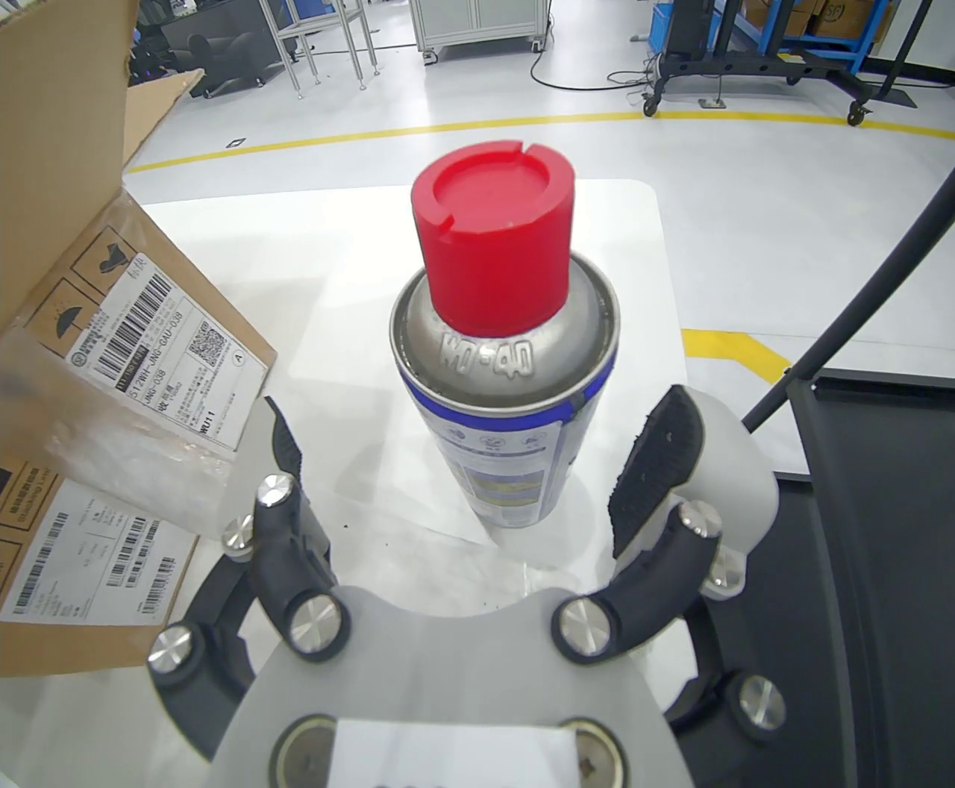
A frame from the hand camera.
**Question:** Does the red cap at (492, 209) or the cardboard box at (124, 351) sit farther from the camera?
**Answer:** the cardboard box

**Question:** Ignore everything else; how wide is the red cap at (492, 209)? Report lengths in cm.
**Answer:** 3.0 cm

